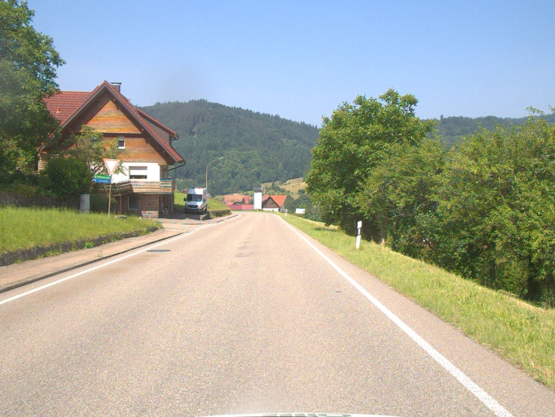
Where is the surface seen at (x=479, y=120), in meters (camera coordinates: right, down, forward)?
(5.92, -2.46, 16.39)

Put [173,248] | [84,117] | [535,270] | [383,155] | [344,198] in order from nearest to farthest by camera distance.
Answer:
[535,270] < [173,248] < [383,155] < [344,198] < [84,117]

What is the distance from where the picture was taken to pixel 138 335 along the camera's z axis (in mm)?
6598

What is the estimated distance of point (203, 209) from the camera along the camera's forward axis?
6117cm

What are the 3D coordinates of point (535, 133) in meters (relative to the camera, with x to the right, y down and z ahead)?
(7.35, -2.04, 15.97)

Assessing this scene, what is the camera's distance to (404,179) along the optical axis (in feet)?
81.8

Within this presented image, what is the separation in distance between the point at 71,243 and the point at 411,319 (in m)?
13.2

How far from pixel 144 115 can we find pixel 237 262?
43127 millimetres

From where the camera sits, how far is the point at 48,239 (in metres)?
16.3

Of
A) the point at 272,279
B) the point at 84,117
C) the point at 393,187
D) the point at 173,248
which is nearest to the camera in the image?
the point at 272,279

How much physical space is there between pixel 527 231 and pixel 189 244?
41.6ft

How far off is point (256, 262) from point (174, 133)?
139ft

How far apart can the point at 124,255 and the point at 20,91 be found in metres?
16.0

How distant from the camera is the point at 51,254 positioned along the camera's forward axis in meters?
15.9

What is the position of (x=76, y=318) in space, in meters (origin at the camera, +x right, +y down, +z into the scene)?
(-2.72, 1.41, 7.58)

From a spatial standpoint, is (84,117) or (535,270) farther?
(84,117)

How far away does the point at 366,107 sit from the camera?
107ft

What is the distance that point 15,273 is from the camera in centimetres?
1187

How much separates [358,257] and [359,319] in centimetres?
864

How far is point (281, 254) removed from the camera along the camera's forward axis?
1773 centimetres

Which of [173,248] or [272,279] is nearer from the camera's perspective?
[272,279]

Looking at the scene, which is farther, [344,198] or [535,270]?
[344,198]

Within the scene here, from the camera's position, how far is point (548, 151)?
624 inches
